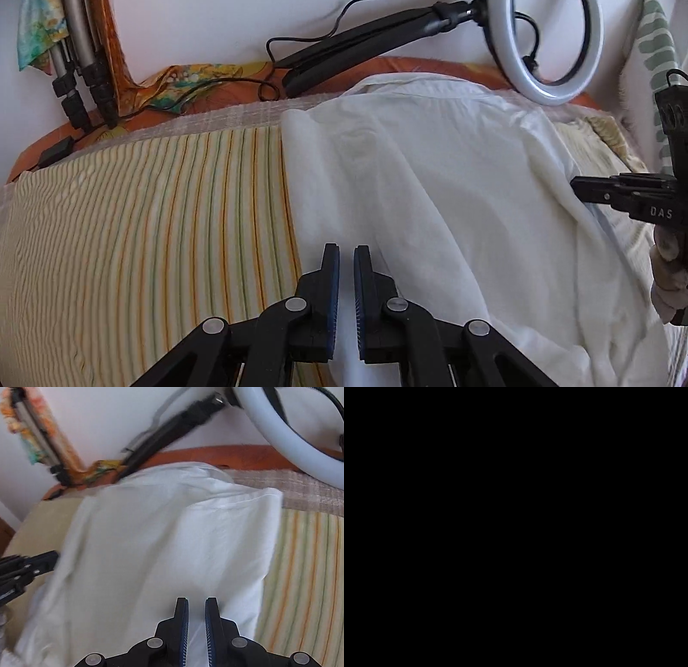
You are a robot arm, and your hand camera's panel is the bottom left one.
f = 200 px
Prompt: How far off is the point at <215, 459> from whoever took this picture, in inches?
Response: 9.9 in

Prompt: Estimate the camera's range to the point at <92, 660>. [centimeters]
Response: 6.1 cm

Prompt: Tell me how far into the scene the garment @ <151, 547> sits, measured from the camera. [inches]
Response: 6.5 in

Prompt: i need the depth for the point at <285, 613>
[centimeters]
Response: 10.4 cm

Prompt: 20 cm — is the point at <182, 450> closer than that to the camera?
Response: No

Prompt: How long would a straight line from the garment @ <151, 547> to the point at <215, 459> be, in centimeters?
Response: 15.6 cm

